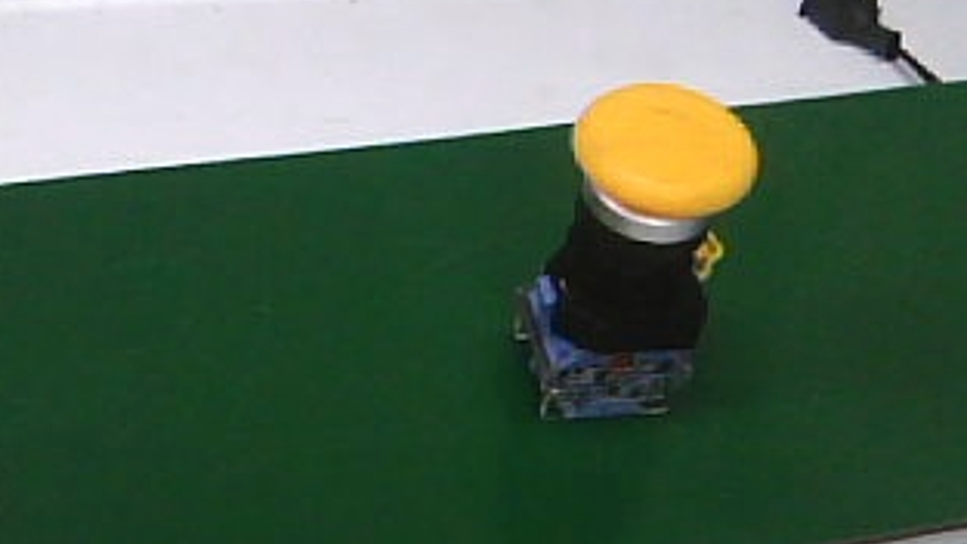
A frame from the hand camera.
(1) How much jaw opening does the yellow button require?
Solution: about 3.6 cm
